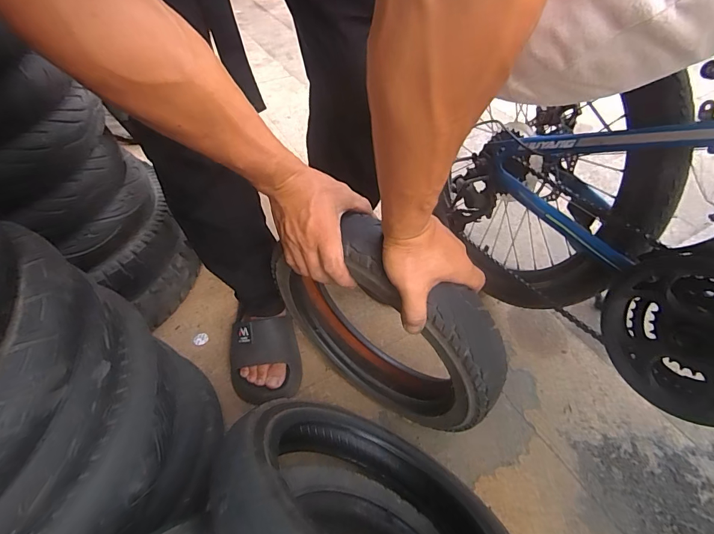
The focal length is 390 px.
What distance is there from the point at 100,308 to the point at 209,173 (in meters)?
0.200

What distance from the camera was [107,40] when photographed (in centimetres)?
24.2

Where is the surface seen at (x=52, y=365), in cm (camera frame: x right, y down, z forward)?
(-23.2, 7.5, 30.3)

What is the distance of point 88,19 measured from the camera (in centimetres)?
23.2

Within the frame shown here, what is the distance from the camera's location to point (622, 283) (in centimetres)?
46.6

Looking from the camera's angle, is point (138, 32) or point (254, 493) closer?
point (138, 32)

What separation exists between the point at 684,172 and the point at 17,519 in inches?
28.40

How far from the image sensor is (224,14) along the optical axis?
16.33 inches

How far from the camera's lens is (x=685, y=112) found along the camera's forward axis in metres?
0.425

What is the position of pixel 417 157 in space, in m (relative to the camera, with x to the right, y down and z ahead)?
(0.043, -0.077, 0.273)

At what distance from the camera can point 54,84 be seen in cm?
53.7

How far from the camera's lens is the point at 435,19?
7.71 inches

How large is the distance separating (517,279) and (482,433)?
25.2 cm

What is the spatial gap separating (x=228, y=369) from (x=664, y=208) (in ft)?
2.229

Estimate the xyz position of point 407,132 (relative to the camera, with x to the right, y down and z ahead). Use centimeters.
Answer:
(3.4, -8.9, 25.8)

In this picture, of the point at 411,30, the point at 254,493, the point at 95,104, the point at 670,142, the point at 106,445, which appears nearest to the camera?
the point at 411,30

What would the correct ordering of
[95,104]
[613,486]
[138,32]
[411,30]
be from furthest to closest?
1. [95,104]
2. [613,486]
3. [138,32]
4. [411,30]

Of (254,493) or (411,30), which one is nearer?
(411,30)

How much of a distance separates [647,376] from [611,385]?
0.229m

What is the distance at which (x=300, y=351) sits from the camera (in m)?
0.699

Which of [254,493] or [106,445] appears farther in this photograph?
[106,445]

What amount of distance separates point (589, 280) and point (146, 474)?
0.595 meters

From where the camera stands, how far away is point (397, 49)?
0.218 m
